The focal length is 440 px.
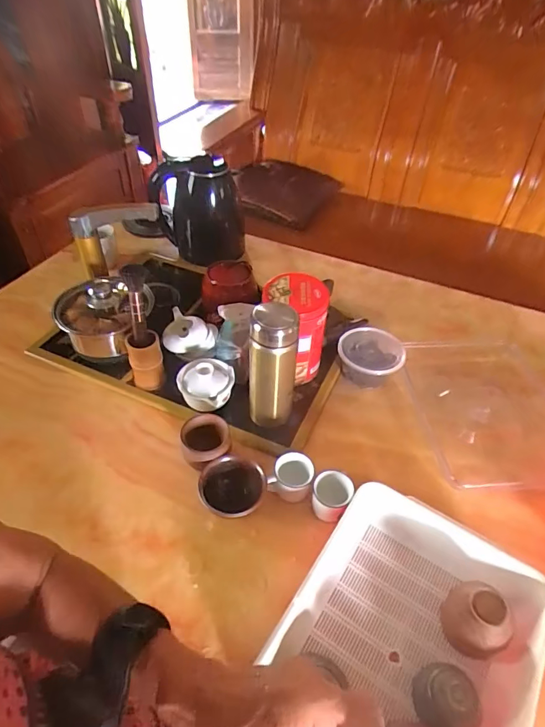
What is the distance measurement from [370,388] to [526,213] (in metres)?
1.21

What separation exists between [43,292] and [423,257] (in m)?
1.22

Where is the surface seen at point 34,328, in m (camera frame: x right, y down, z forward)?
(-0.429, -0.063, 0.800)

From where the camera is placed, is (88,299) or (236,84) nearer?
(88,299)

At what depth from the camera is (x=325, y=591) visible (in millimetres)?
532

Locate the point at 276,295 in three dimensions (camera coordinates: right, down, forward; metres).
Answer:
(0.005, -0.104, 0.676)

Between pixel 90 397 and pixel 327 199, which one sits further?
pixel 327 199

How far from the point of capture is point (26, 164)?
117.2 cm

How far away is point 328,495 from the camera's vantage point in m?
0.58

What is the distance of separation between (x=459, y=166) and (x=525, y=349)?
93.1 cm

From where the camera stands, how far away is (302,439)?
0.69m

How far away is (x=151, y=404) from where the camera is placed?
0.71 meters

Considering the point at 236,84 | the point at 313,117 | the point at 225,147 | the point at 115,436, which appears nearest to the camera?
the point at 115,436

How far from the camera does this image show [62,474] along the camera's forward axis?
0.61 m

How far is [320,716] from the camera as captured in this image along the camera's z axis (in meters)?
0.25

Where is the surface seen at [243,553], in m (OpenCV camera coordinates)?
(-0.038, 0.245, 0.573)

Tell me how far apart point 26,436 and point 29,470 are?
6.2cm

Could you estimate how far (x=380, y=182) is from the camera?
153.3cm

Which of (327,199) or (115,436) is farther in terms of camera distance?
(327,199)

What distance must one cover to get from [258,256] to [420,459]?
1.736 ft

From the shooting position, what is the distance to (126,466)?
0.64m

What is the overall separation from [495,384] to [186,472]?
55.5cm

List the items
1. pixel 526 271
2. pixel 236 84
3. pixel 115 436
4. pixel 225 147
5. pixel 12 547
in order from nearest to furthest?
pixel 12 547, pixel 115 436, pixel 225 147, pixel 526 271, pixel 236 84
